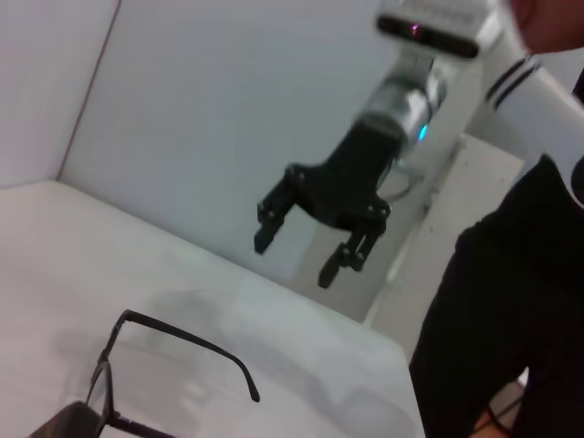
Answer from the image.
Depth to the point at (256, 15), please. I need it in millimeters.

769mm

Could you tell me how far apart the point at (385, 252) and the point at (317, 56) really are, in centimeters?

124.0cm

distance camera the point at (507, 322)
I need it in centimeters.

93.2cm

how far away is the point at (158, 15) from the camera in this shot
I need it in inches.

30.4in

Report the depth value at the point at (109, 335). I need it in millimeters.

511mm

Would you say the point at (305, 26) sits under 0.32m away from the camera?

No

